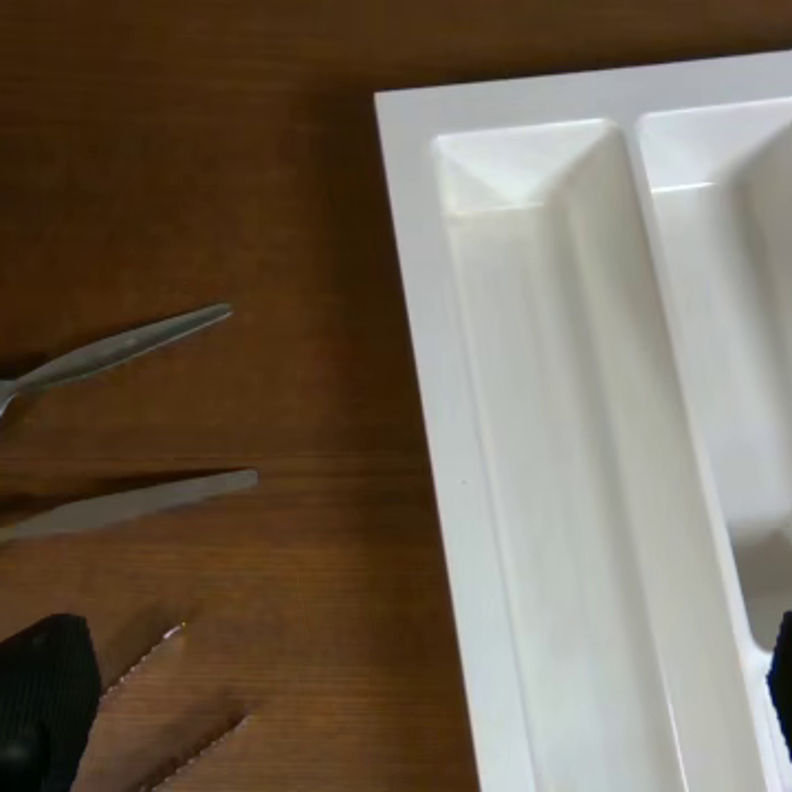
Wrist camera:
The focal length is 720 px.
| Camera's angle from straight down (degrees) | 12 |
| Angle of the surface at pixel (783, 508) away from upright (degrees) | 89 |
